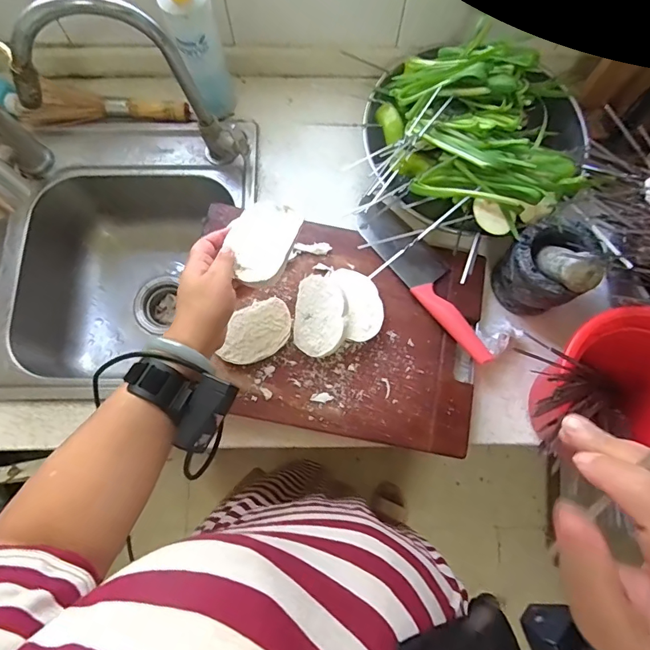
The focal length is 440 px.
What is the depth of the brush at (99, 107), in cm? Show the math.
Edges: (16, 110), (188, 104)
Actual span across the view ≈ 26.2 cm
Span in the image = √((188 - 16)² + (110 - 104)²) = 172 px
Depth = focal length × actual span / span in the image = 440 × 26.2 / 172 = 67.0 cm
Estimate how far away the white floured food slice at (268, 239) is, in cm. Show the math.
Edges: (273, 203), (242, 283)
Actual span across the view ≈ 9.7 cm
Span in the image = √((273 - 242)² + (283 - 203)²) = 86 px
Depth = focal length × actual span / span in the image = 440 × 9.7 / 86 = 49.6 cm
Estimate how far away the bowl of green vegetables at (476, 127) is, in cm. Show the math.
Edges: (364, 139), (587, 139)
Actual span across the view ≈ 29.6 cm
Span in the image = 587 - 364 = 223 px
Depth = focal length × actual span / span in the image = 440 × 29.6 / 223 = 58.4 cm
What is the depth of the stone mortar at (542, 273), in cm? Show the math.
Edges: (493, 293), (598, 240)
Actual span across the view ≈ 15.6 cm
Span in the image = √((598 - 493)² + (293 - 240)²) = 118 px
Depth = focal length × actual span / span in the image = 440 × 15.6 / 118 = 58.2 cm
